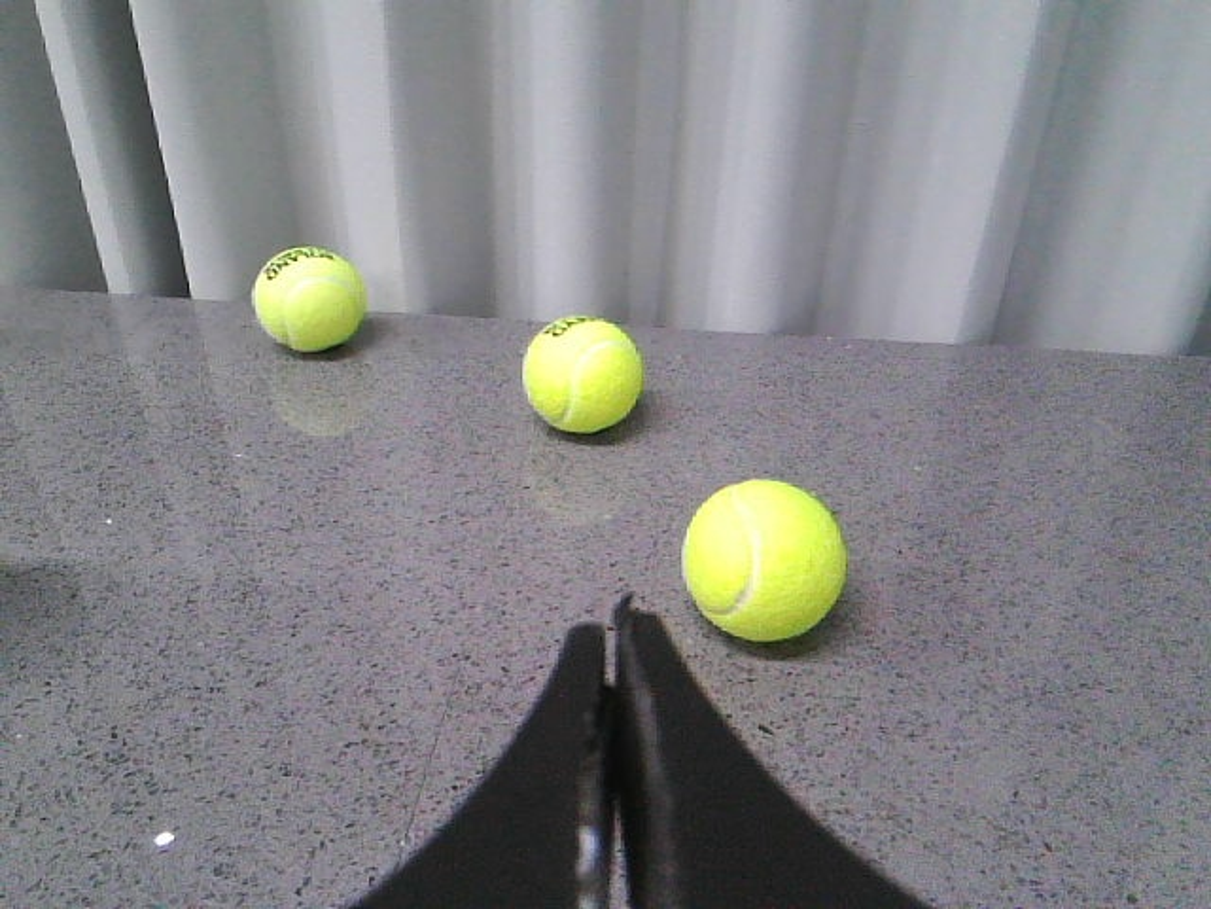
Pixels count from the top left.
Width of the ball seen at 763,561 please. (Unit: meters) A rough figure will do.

I'd estimate 0.07 meters.

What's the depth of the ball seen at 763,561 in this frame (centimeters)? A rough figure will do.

Roughly 37 centimeters from the viewpoint.

